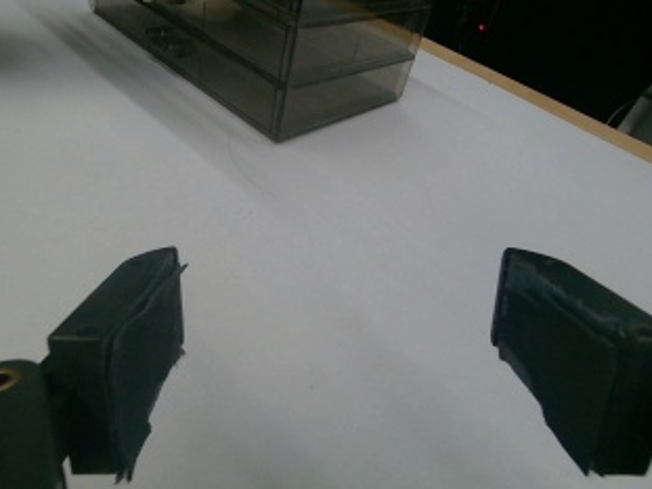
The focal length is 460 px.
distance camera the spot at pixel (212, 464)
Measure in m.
0.137
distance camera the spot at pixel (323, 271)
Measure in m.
0.208
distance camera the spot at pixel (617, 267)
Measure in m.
0.261
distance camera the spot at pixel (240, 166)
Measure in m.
0.253
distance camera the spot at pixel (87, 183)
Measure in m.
0.216
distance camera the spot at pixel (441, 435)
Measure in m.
0.162
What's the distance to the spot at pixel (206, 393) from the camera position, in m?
0.153
